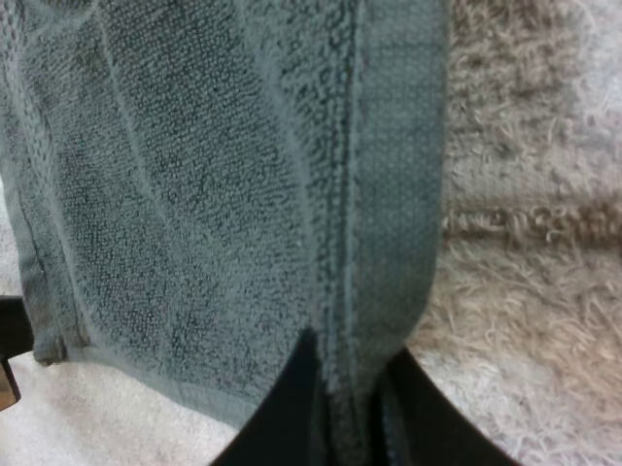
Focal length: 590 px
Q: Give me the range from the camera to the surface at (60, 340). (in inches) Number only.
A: 11.5
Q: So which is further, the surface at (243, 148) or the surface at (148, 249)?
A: surface at (148, 249)
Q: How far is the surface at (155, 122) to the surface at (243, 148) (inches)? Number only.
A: 1.5
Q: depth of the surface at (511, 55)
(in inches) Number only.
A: 4.5
